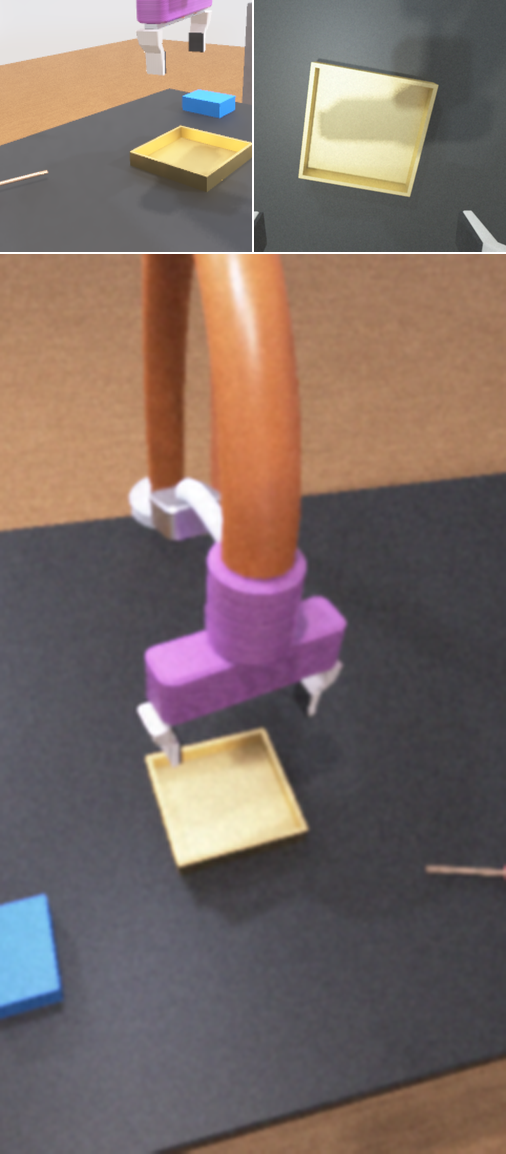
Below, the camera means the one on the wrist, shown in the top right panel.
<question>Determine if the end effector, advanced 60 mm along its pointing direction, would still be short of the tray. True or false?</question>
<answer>True.</answer>
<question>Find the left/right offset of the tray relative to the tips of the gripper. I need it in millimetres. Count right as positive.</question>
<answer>4</answer>
